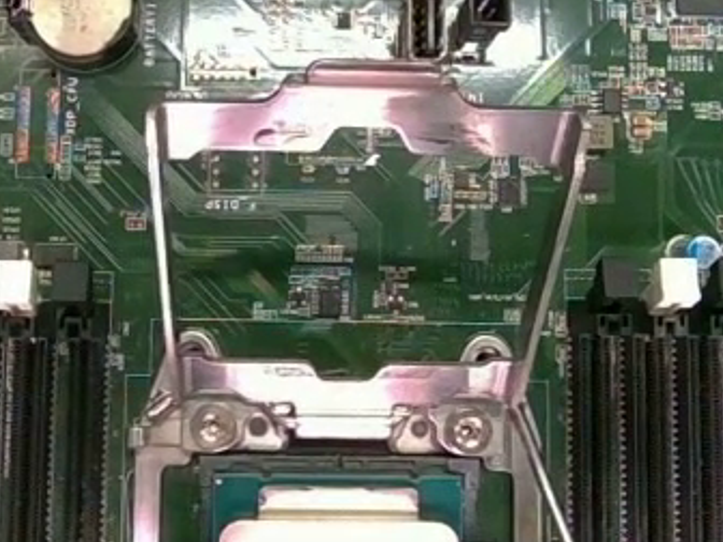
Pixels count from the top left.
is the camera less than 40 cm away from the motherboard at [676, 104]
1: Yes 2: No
1
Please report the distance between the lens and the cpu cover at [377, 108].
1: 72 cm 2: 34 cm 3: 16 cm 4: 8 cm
3
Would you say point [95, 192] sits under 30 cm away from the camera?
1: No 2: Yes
2
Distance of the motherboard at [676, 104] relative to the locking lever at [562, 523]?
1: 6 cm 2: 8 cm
2
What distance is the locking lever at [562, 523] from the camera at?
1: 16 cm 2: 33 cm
1
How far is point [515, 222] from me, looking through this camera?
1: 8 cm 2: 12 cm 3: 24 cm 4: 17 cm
4
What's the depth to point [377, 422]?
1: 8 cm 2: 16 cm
2
